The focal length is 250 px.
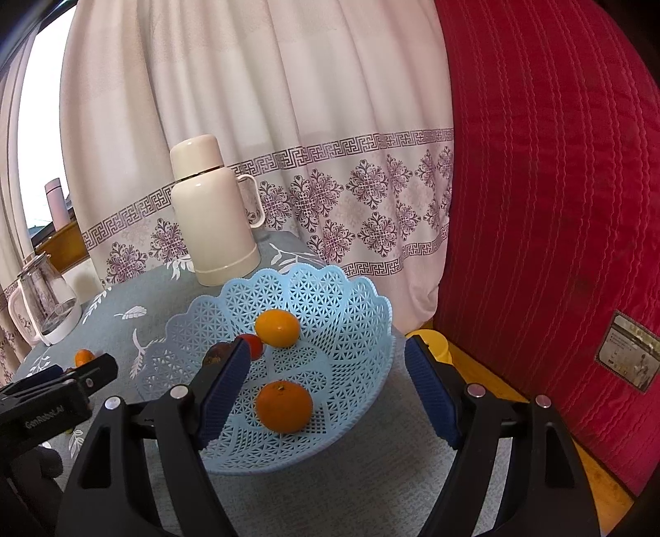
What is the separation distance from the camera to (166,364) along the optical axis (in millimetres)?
186

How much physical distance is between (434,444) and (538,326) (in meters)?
0.821

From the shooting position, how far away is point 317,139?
64.9 cm

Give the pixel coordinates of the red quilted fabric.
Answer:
[557, 207]

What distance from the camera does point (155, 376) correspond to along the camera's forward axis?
16.6 centimetres

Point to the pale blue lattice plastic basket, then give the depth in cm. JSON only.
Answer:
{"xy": [363, 314], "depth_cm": 21.1}

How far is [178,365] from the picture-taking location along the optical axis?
0.646ft

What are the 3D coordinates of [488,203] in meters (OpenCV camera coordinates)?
(0.575, -0.244, 0.756)

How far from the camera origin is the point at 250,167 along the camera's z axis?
0.594 meters

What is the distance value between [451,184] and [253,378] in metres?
0.994

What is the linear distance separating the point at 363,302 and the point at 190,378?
17.4 cm

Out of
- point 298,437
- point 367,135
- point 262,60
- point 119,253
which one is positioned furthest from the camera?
point 367,135

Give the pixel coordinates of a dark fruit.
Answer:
(215,354)

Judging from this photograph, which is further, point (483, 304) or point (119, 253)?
point (483, 304)

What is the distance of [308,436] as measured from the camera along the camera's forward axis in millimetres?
139

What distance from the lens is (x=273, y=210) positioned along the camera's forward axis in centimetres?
66.3

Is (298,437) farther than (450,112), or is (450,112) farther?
(450,112)

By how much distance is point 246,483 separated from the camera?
11.8cm

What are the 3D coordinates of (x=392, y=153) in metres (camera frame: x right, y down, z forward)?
(0.206, -0.378, 0.728)

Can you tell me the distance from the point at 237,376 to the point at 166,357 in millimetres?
155
